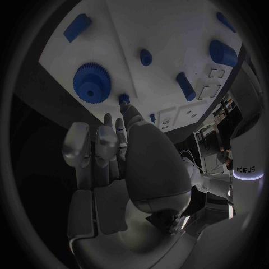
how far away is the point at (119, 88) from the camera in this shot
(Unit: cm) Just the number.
12
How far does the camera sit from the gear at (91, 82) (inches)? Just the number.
3
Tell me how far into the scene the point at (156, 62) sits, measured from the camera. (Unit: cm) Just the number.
8
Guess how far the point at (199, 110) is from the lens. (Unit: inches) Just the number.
8
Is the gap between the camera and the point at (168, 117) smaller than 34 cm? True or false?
true
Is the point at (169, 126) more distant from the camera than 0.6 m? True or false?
false
